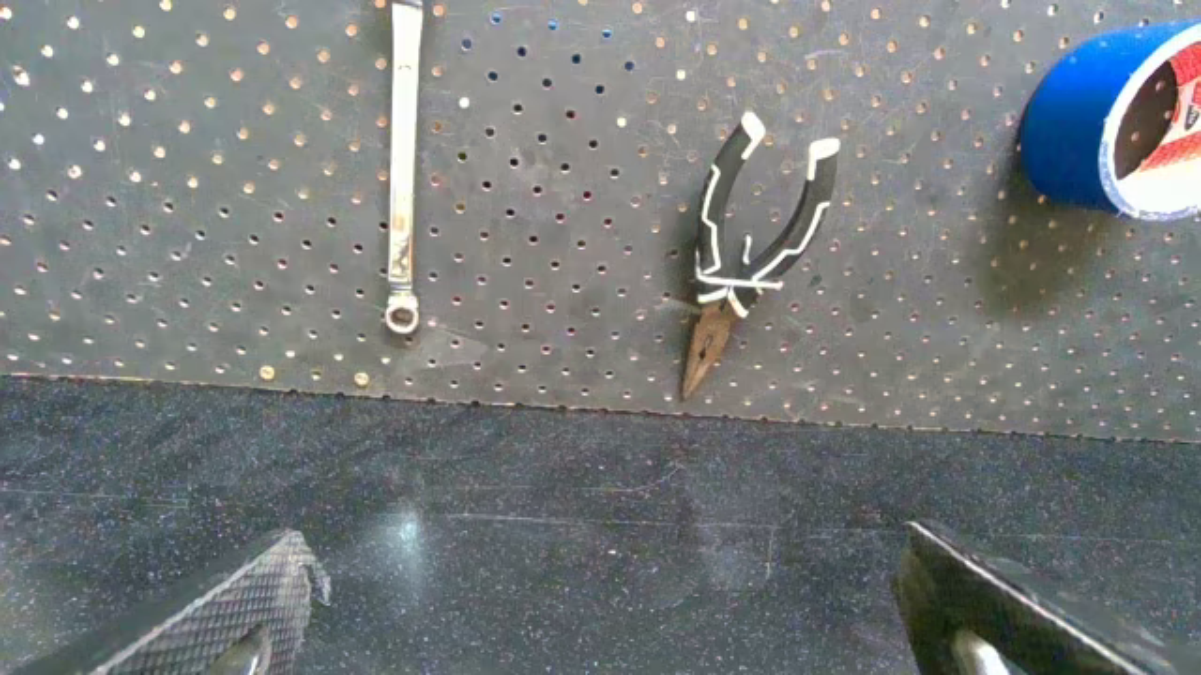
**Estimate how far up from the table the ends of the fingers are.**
The drop is 0.149 m.

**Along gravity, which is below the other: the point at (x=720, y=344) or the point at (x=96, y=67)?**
It's the point at (x=720, y=344).

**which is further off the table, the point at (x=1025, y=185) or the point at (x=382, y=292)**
The point at (x=1025, y=185) is higher.

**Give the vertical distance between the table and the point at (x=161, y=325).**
It's 0.036 m up.

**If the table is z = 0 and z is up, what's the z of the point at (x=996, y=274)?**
Its height is 0.111 m.

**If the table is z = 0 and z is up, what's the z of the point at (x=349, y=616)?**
Its height is 0.000 m.

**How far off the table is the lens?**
The camera is at 0.229 m.

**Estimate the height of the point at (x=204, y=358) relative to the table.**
Its height is 0.018 m.

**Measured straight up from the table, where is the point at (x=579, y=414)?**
It's 0.000 m up.

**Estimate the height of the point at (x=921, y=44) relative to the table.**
It's 0.222 m up.

